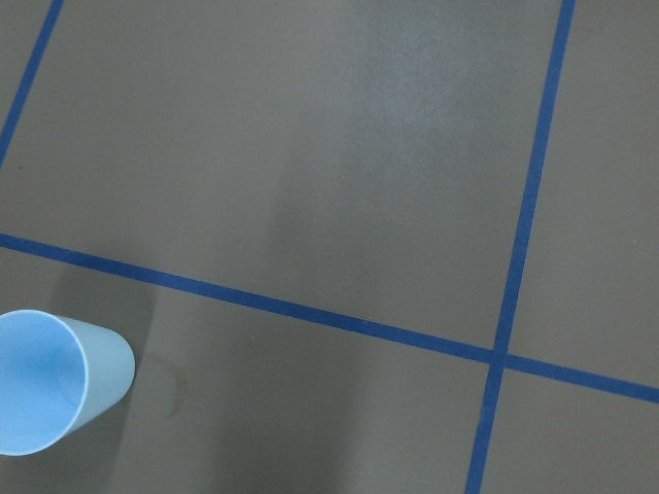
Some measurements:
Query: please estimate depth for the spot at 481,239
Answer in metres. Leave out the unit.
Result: 0.343
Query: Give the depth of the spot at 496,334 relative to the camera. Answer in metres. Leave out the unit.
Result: 0.333
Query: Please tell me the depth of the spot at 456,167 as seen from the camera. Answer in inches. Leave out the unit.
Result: 13.8
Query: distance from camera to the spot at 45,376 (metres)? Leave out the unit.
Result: 0.326
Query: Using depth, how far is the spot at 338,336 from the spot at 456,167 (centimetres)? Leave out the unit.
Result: 15.1
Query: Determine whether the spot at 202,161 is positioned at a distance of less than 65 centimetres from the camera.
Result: yes
